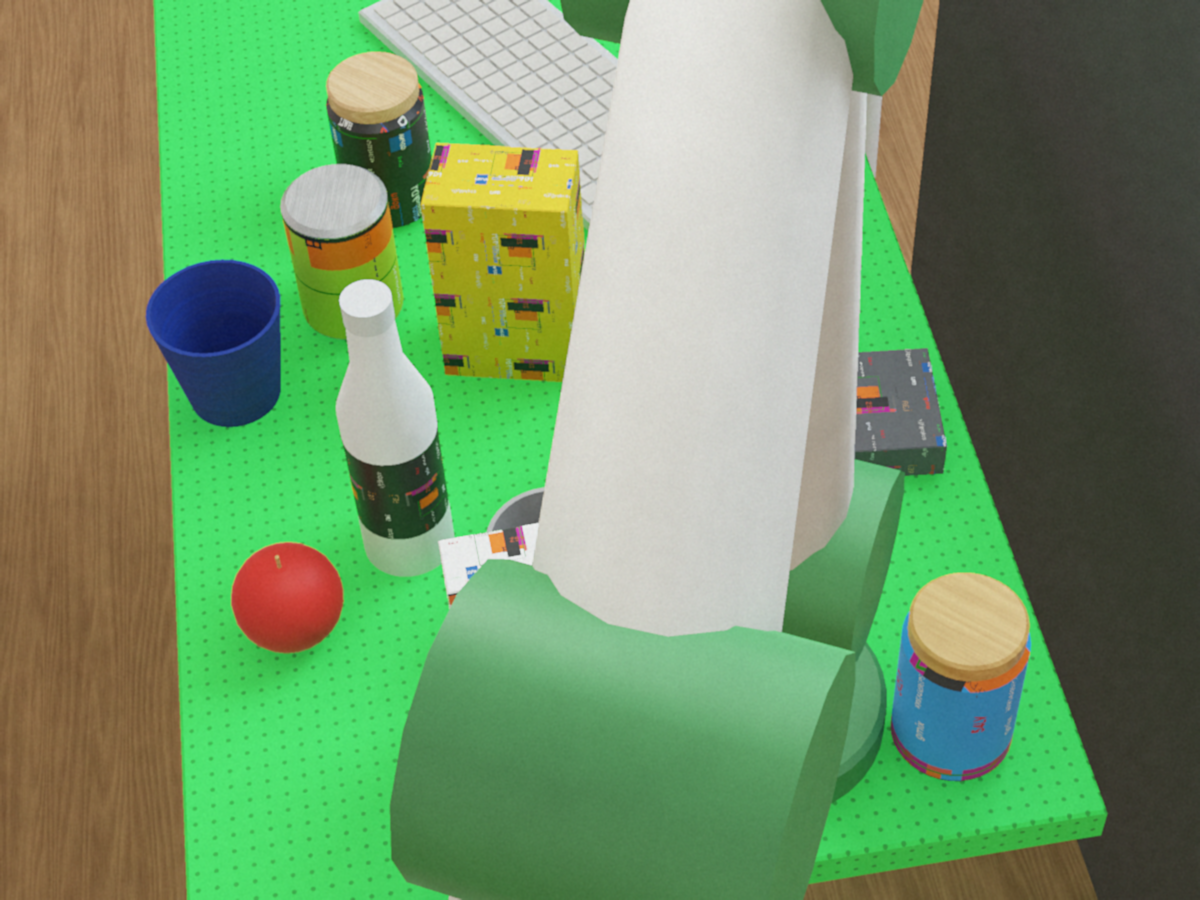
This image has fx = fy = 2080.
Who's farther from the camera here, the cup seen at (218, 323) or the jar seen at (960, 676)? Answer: cup
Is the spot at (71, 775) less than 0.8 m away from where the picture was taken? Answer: No
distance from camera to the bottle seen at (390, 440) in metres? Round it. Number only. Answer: 1.3
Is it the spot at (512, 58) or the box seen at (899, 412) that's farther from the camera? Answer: spot at (512, 58)
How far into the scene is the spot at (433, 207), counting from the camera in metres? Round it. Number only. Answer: 1.3
